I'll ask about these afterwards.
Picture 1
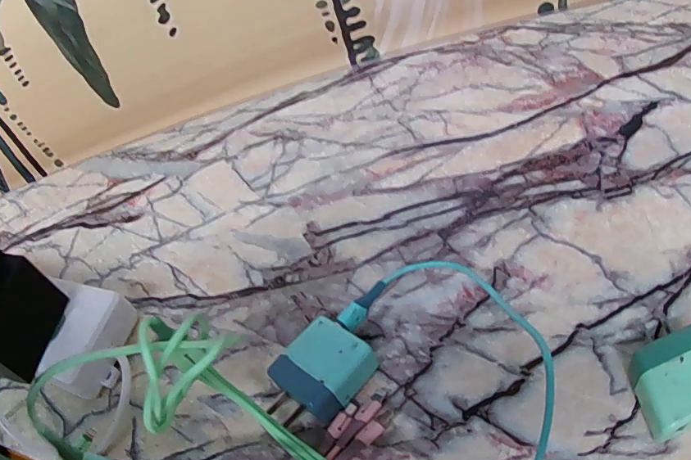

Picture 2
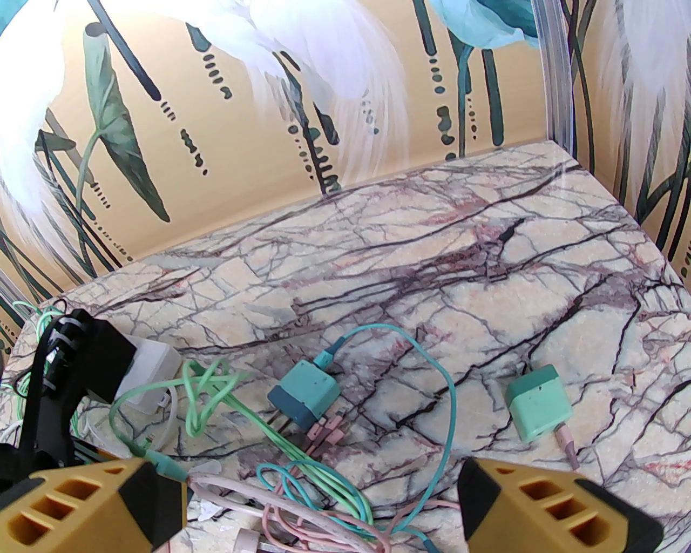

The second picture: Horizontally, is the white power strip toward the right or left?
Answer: left
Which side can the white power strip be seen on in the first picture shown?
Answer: left
